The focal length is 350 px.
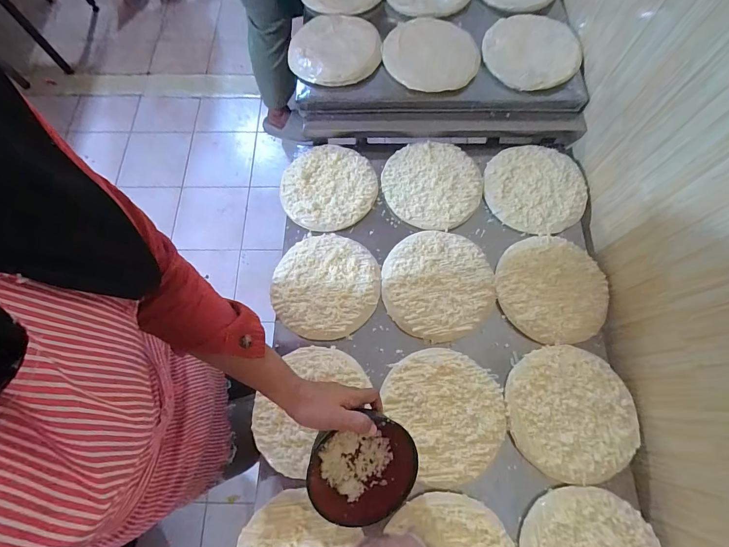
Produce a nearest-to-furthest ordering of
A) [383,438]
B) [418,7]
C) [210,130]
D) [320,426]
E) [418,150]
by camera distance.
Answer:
[320,426]
[383,438]
[418,150]
[418,7]
[210,130]

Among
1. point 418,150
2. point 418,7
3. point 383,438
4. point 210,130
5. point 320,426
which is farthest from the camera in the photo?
point 210,130

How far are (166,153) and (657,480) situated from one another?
6.838 feet

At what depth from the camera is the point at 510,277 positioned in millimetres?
658

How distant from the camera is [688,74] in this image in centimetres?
51.4

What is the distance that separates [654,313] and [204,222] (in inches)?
61.88

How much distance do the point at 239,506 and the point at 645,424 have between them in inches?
46.48

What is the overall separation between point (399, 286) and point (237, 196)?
1.20 meters

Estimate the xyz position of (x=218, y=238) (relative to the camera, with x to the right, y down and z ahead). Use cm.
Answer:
(-62.9, -14.9, 151.6)

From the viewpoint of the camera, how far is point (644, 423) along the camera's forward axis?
57.8cm

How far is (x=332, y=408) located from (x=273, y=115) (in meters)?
1.53

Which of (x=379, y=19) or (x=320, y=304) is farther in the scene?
(x=379, y=19)

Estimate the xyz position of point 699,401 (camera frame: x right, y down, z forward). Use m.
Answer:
(0.457, 0.174, 0.485)

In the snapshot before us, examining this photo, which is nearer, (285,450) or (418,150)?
(285,450)

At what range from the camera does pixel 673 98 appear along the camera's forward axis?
538 millimetres

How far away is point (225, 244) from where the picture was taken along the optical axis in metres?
1.50

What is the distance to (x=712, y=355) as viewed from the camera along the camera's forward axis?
470 mm

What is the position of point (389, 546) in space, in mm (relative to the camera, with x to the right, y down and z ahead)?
(30, 326, 424)

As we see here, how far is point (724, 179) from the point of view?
0.46 metres

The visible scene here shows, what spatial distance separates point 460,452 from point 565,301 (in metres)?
0.32

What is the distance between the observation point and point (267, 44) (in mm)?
1293

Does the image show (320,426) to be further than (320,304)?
No

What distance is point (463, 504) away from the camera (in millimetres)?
538
